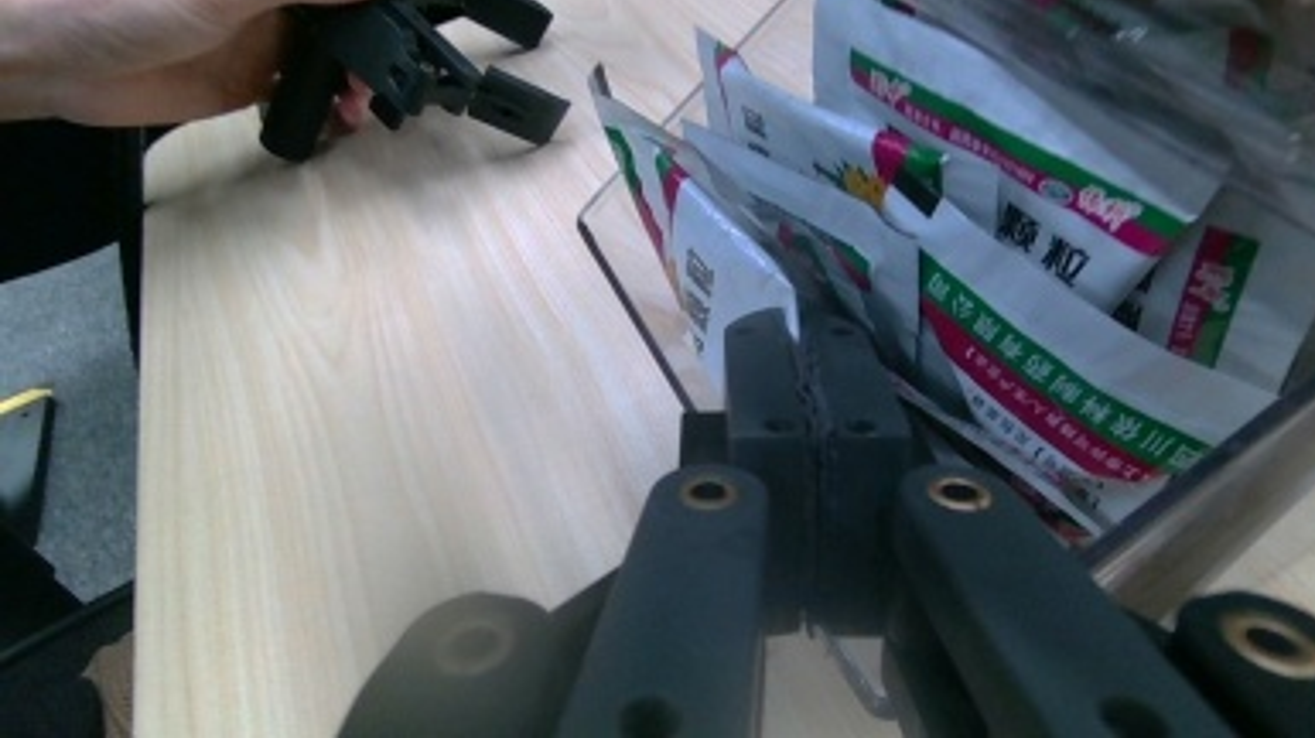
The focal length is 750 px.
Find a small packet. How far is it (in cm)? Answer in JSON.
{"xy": [1098, 206], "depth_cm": 10.4}
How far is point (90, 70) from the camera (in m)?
0.277
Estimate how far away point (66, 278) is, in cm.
164.5
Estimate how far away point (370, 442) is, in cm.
24.3
